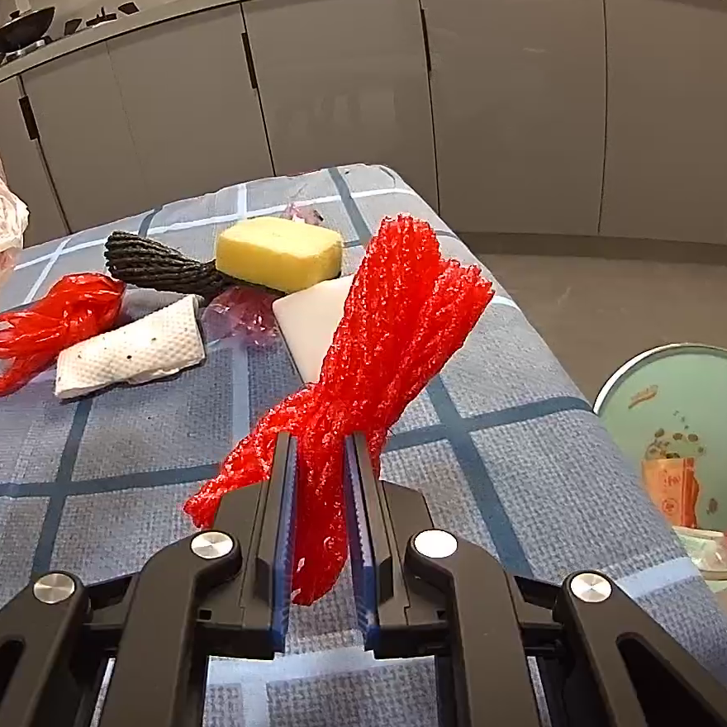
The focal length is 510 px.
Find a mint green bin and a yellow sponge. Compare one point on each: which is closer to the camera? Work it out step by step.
Mint green bin: at (715, 407), depth ≈ 37.3 cm
Yellow sponge: at (282, 254), depth ≈ 28.9 cm
Compare the depths: 28.9 < 37.3
Closer to the camera: yellow sponge
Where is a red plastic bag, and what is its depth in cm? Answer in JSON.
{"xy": [411, 306], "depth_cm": 13.2}
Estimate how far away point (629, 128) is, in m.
0.972
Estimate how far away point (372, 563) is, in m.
0.074
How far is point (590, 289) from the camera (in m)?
1.113
